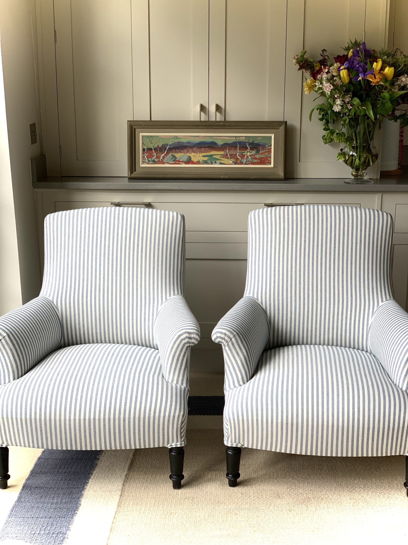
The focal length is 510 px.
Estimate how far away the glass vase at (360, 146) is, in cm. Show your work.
Edge pixels: (359, 117), (359, 184)
Actual size ≈ 34.5 cm
Size in pixels = 184 - 117 = 67 px
Distance = focal length * actual size / size in pixels = 510 * 34.5 / 67 = 262.6 cm
